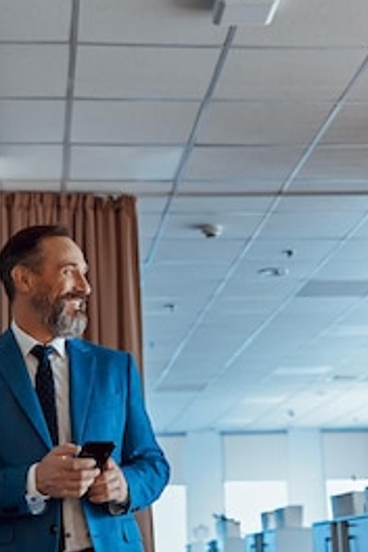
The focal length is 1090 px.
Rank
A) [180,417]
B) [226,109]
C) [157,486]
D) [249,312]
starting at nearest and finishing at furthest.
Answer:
[157,486] < [226,109] < [249,312] < [180,417]

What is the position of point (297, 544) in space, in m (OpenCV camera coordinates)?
(1.02, 2.39, 9.47)

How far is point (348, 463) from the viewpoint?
52.4 ft

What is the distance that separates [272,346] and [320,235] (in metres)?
3.42

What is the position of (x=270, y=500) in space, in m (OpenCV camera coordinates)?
(1.29, 3.34, 15.88)

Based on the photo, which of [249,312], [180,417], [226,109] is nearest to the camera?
[226,109]

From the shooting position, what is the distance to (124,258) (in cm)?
572

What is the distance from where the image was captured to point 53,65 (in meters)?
4.38

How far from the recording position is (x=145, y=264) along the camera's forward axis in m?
7.17

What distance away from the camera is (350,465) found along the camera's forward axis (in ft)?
52.4

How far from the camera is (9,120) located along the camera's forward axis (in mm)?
4879

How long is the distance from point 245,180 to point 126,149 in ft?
2.51

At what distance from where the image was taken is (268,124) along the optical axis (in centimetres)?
500

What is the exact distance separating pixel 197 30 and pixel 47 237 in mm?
1992

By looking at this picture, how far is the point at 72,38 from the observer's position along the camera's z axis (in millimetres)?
4188

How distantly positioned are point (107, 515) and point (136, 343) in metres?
3.47

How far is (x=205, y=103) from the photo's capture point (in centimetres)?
476

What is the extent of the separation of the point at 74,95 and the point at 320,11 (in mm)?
1140

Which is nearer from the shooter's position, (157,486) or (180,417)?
(157,486)

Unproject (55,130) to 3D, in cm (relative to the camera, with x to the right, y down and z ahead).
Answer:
(-57, -64, 500)

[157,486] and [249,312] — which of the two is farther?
[249,312]

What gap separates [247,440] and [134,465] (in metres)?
14.0
